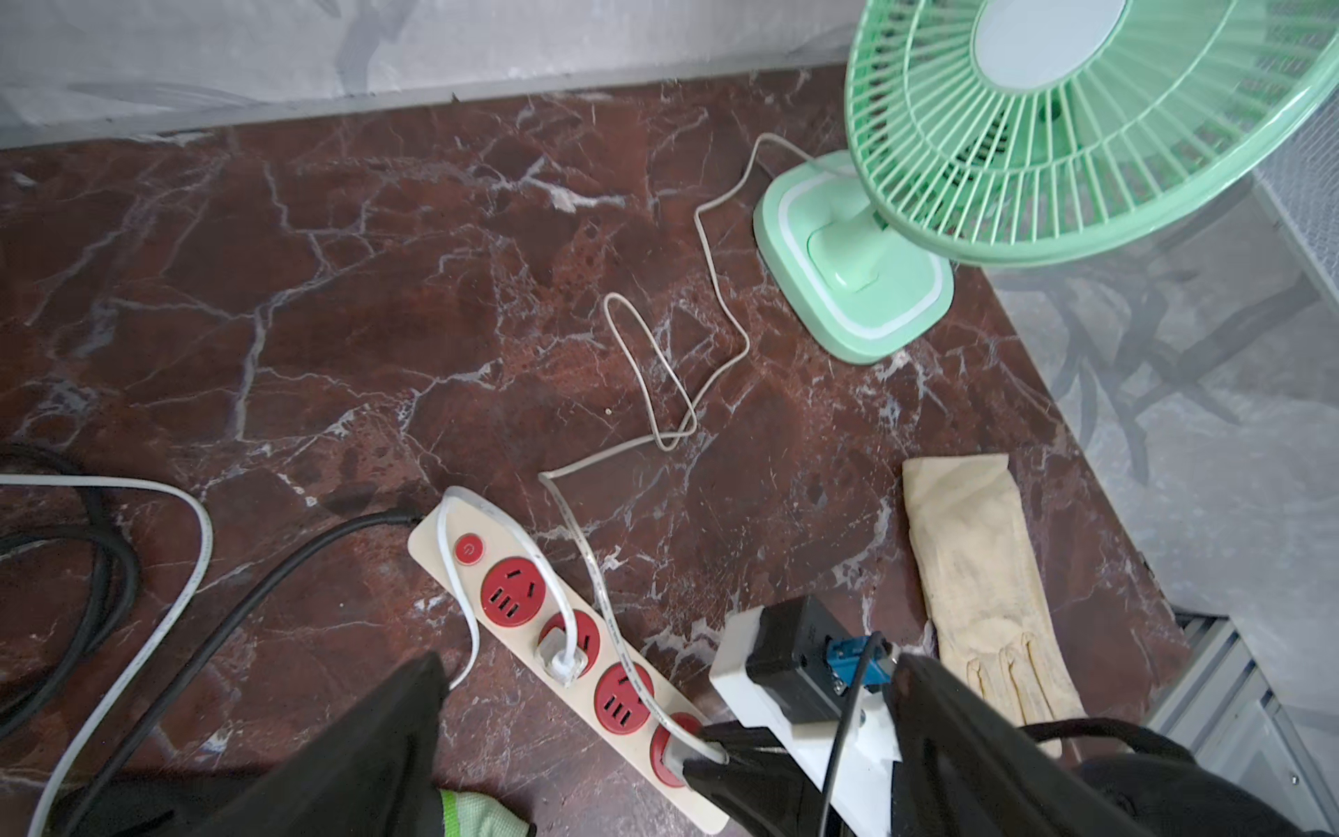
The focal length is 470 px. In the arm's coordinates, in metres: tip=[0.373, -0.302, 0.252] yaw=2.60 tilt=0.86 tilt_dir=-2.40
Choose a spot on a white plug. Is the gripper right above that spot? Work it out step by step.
White plug: pixel (565, 669)
Going straight down, the gripper lands at: (560, 625)
Offset right in the image ≈ 0.003 m
Offset up in the image ≈ -0.022 m
Image right, in the arm's axes = (cos(yaw), sin(yaw)) = (cos(2.60), sin(2.60)) = (-0.857, 0.516)
Image up, in the arm's axes = (-sin(yaw), cos(yaw)) = (-0.516, -0.857)
Move = offset right · image right + offset up · image up = 0.003 · (-0.857, 0.516) + (-0.022) · (-0.516, -0.857) = (0.009, 0.020) m
New position = tip + move = (0.373, -0.302) + (0.009, 0.020) = (0.382, -0.282) m
Length of the move = √(0.009² + 0.020²) = 0.022 m
Lined up (within 0.02 m)? 0.022 ≥ 0.02, so no
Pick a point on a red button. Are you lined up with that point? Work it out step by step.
Red button: pixel (471, 545)
Going straight down, the gripper lands at: (560, 625)
Offset right in the image ≈ -0.054 m
Offset up in the image ≈ 0.042 m
Image right, in the arm's axes = (cos(yaw), sin(yaw)) = (cos(2.60), sin(2.60)) = (-0.857, 0.516)
Image up, in the arm's axes = (-sin(yaw), cos(yaw)) = (-0.516, -0.857)
Move = offset right · image right + offset up · image up = -0.054 · (-0.857, 0.516) + 0.042 · (-0.516, -0.857) = (0.025, -0.064) m
New position = tip + move = (0.373, -0.302) + (0.025, -0.064) = (0.398, -0.366) m
Length of the move = √(0.025² + (-0.064)²) = 0.069 m
Lined up (within 0.02 m)? 0.069 ≥ 0.02, so no
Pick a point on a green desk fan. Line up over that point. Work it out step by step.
Green desk fan: pixel (1048, 126)
Going straight down, the gripper lands at: (560, 625)
Offset right in the image ≈ 0.211 m
Offset up in the image ≈ 0.227 m
Image right, in the arm's axes = (cos(yaw), sin(yaw)) = (cos(2.60), sin(2.60)) = (-0.857, 0.516)
Image up, in the arm's axes = (-sin(yaw), cos(yaw)) = (-0.516, -0.857)
Move = offset right · image right + offset up · image up = 0.211 · (-0.857, 0.516) + 0.227 · (-0.516, -0.857) = (-0.298, -0.086) m
New position = tip + move = (0.373, -0.302) + (-0.298, -0.086) = (0.075, -0.388) m
Length of the move = √((-0.298)² + (-0.086)²) = 0.310 m
Lined up before the move (within 0.02 m)? 0.310 ≥ 0.02, so no
